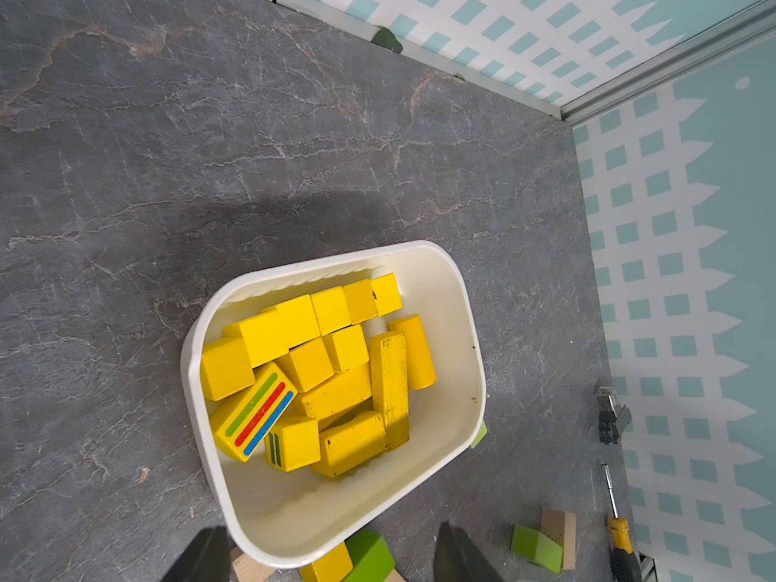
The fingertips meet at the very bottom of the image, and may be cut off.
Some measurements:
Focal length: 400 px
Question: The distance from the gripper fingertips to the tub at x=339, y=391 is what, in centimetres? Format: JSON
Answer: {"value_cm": 22.2}

